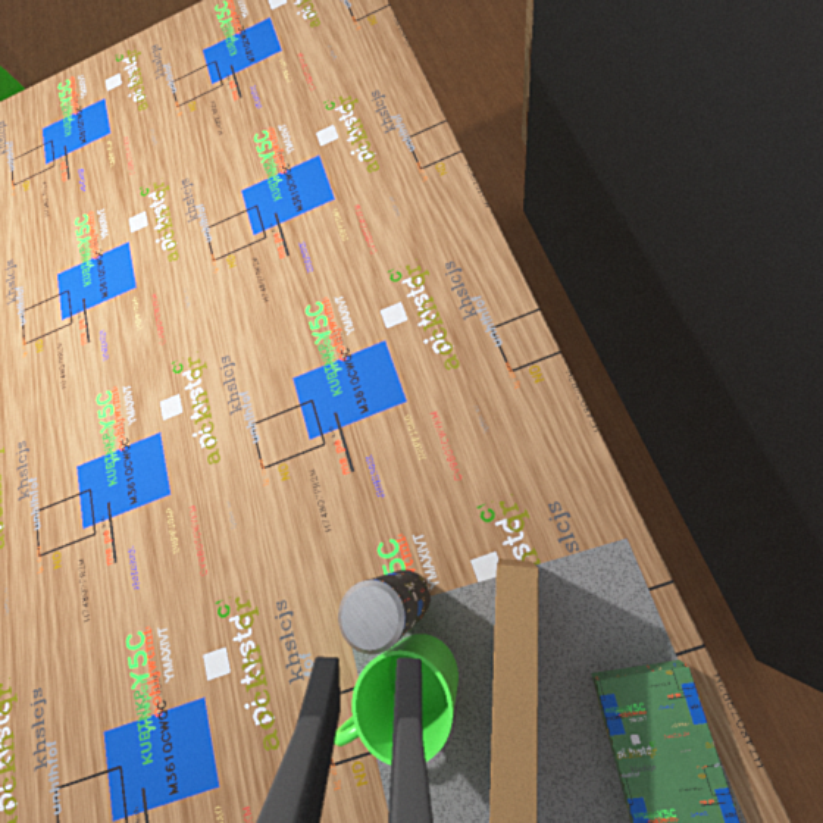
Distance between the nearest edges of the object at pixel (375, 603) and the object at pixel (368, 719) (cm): 0.6cm
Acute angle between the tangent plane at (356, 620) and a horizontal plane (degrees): 0°
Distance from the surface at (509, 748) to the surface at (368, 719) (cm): 12.1cm
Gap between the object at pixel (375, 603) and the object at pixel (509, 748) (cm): 6.7cm
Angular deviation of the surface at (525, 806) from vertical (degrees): 90°
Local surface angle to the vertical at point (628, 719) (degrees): 90°
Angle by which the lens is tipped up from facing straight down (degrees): 19°
